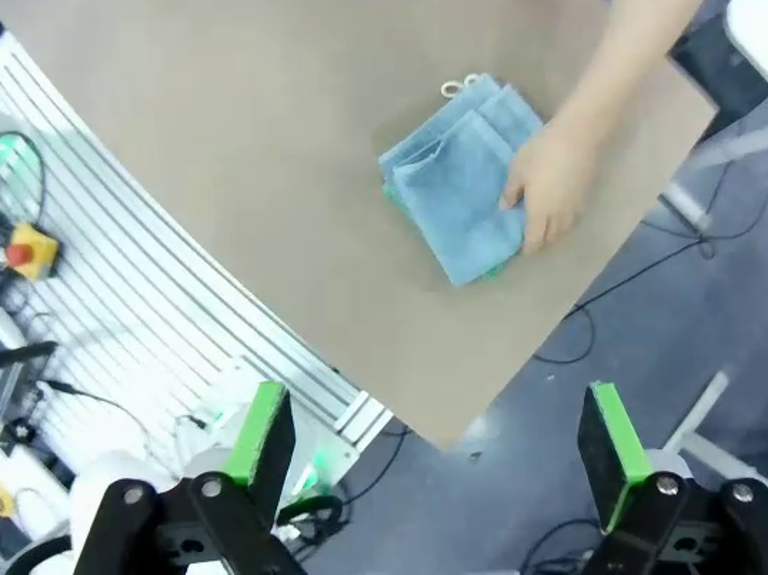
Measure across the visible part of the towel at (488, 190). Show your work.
Actual size: about 17.5 cm
Endpoints: (434, 116), (522, 237)
Size in pixels = sqrt((522 - 434)^2 + (237 - 116)^2) = 150 px
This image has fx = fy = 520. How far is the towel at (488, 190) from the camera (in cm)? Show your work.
Depth = focal length * actual size / size in pixels = 520 * 17.5 / 150 = 60.7 cm
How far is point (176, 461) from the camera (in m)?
0.718
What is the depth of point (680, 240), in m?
1.579
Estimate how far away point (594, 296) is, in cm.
156.0
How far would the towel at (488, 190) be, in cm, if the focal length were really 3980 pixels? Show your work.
Depth = focal length * actual size / size in pixels = 3980 * 17.5 / 150 = 464.3 cm
